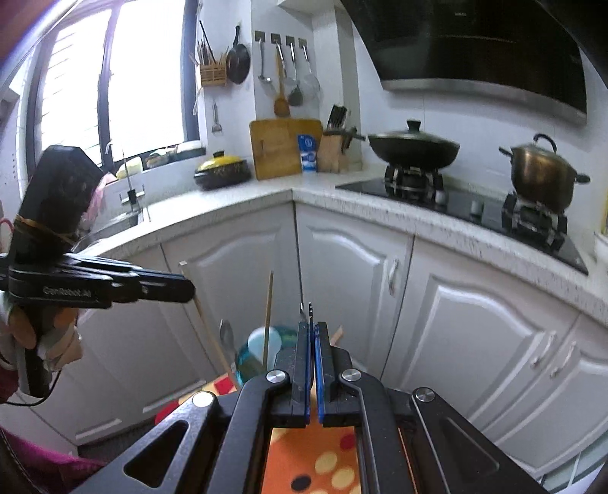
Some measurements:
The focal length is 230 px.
Estimate depth: the spot at pixel (163, 376).
A: 1.249 meters B: 2.263 meters C: 0.381 meters D: 0.690 meters
=> D
Is the distance from the camera to the spot at pixel (276, 126) greater than the distance to the spot at pixel (280, 444)?
A: Yes B: No
=> A
Could you tell me how far apart the spot at pixel (374, 220) and the spot at pixel (163, 376) really are?
A: 0.521 meters B: 0.878 meters
=> B
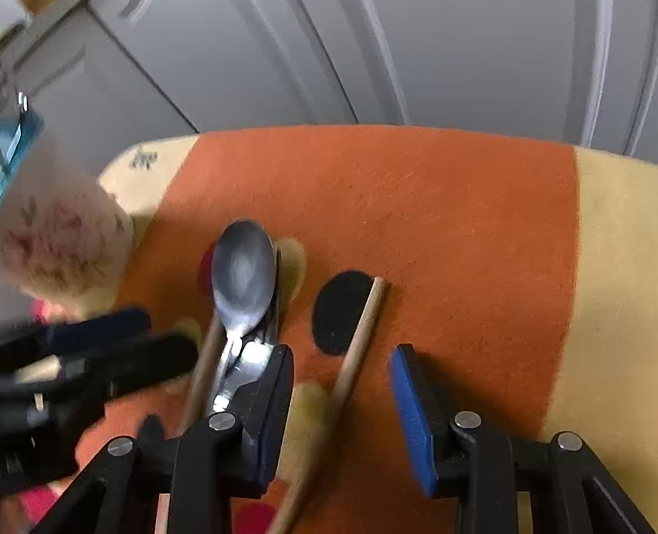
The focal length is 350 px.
Estimate depth: the spot at pixel (390, 51).
A: 0.394 meters B: 0.265 meters C: 0.585 meters
=> A
Is the distance from the camera to the spot at pixel (55, 303) greater than the distance to the spot at pixel (621, 304)?
A: No B: Yes
=> B
Could you tell me how far apart the spot at pixel (478, 338) and the spot at pixel (130, 402) really are?
A: 0.343 meters B: 0.184 meters
=> B
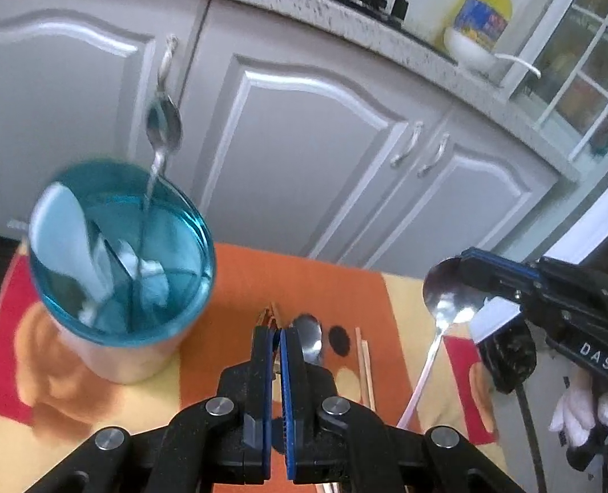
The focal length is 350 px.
Estimate depth: the spot at pixel (160, 329).
A: 0.344 meters B: 0.179 meters
=> B
Is the distance from the camera to the spot at pixel (467, 239) greater than the distance to the spot at pixel (354, 53)?
A: No B: Yes
=> B
Could you tell me how far apart the spot at pixel (382, 440) and the spot at pixel (9, 416) really are?
A: 0.481 meters B: 0.281 meters
=> B
